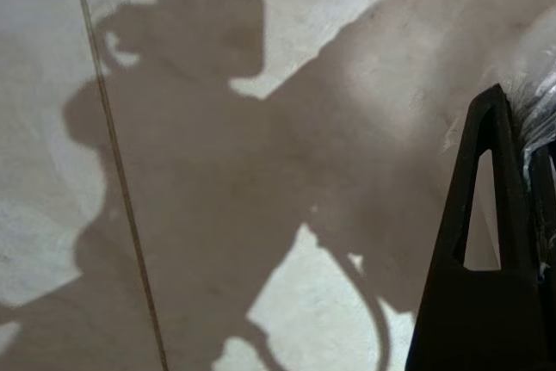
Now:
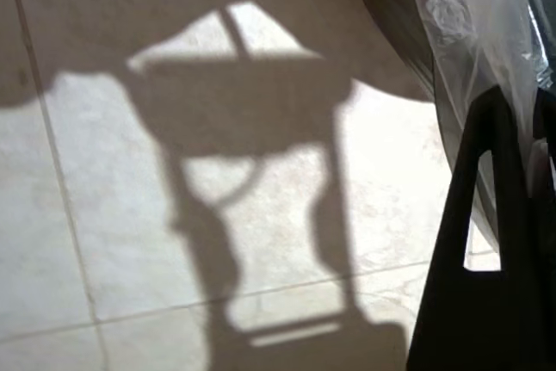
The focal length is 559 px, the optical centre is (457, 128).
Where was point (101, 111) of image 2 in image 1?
out of view
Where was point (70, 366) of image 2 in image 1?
out of view
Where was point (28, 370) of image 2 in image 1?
out of view
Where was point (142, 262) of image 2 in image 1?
out of view
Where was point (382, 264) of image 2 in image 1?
out of view
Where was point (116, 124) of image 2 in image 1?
out of view
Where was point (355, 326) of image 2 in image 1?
out of view
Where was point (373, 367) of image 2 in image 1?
out of view
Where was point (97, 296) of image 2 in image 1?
out of view
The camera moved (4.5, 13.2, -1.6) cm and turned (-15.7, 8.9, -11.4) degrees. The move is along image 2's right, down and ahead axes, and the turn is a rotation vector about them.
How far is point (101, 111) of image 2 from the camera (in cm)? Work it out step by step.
In image 1: out of view, so can't triangulate
Estimated depth: about 37.1 cm
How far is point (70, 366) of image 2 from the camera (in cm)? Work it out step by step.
In image 1: out of view, so can't triangulate
Estimated depth: about 42.5 cm
